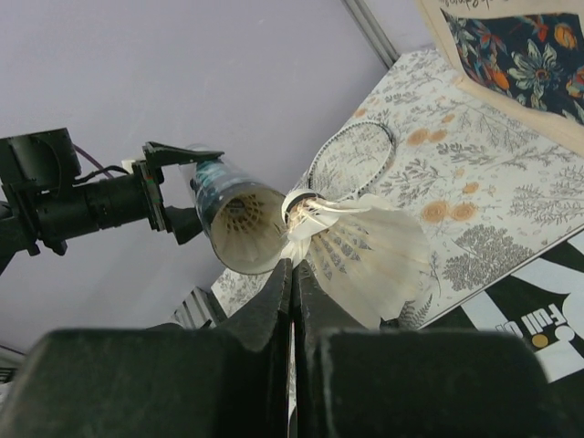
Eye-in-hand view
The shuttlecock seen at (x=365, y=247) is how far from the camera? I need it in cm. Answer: Looks like 17 cm.
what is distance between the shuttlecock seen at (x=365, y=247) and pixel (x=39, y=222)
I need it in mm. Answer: That's roughly 368 mm.
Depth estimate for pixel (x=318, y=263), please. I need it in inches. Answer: 7 in.
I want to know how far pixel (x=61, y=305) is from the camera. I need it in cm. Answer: It's roughly 71 cm from the lens.
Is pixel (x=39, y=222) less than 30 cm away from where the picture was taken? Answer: No
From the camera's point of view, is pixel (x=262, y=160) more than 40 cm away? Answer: Yes
